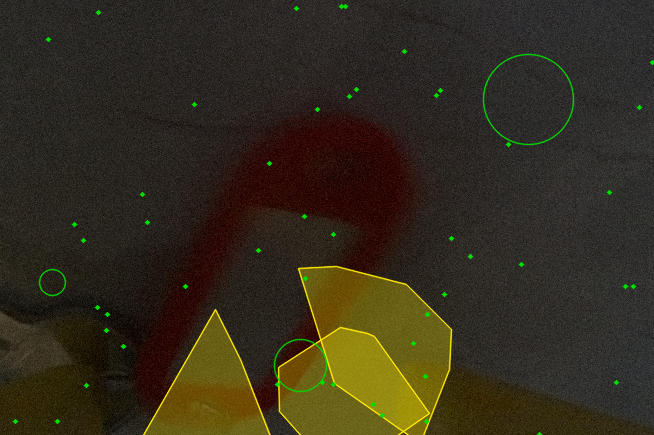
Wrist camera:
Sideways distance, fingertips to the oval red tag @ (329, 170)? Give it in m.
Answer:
About 0.009 m right.
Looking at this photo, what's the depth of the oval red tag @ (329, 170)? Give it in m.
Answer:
The depth is 0.082 m.
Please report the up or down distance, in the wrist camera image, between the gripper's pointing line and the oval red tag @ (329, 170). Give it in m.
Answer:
Move 0.032 m up.
